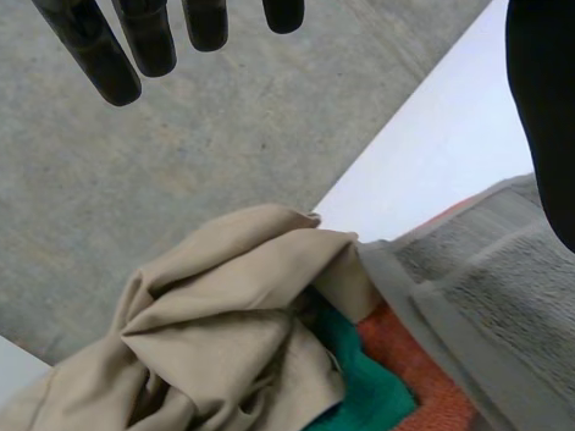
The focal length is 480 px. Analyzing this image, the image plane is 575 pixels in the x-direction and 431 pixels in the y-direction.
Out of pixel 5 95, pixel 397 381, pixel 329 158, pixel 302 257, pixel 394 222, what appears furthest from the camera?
pixel 329 158

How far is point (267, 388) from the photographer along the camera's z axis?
10.41 inches

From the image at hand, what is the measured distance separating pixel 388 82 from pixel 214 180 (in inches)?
9.96

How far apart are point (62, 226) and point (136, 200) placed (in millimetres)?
85

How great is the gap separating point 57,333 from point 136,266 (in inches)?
4.73

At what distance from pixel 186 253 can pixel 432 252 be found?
0.461ft

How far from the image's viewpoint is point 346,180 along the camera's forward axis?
1.925 ft

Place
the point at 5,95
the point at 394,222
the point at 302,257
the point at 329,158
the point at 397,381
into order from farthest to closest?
the point at 329,158
the point at 5,95
the point at 394,222
the point at 302,257
the point at 397,381

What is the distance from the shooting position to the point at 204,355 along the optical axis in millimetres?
249

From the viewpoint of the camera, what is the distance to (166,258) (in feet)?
0.90

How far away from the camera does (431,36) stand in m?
0.61

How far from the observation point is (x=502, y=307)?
0.22m

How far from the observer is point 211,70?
21.85 inches

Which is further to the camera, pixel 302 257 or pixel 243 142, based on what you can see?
pixel 243 142

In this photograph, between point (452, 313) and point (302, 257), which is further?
point (302, 257)

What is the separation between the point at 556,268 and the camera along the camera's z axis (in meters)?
0.22

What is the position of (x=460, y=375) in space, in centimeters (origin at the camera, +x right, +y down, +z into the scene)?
(7.2, 6.6, 19.6)

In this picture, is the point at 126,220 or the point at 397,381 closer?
the point at 397,381

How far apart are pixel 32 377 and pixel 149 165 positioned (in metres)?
0.27

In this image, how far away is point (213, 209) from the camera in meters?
0.58

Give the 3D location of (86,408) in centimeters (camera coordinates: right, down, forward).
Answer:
(-10.0, 9.6, 23.8)

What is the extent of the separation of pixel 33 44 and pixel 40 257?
0.762ft

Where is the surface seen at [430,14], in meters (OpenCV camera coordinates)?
(0.182, -0.257, 0.604)
